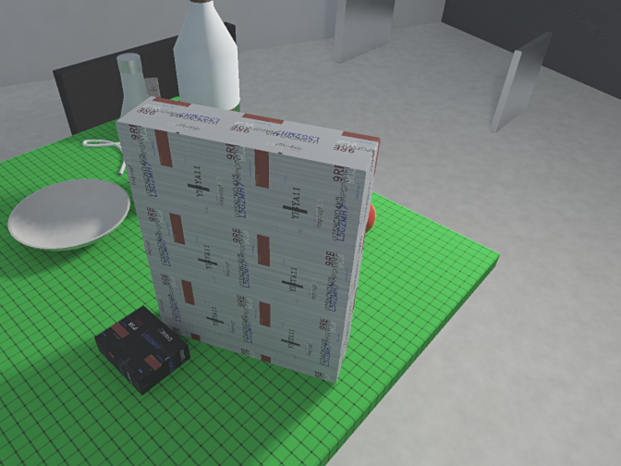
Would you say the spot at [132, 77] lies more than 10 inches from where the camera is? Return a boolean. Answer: True
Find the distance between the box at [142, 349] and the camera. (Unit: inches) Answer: 20.6
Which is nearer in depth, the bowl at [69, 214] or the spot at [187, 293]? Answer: spot at [187, 293]
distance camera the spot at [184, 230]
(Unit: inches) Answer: 18.0
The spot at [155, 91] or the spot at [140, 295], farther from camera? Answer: spot at [155, 91]
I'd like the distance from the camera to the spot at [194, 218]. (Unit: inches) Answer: 17.4
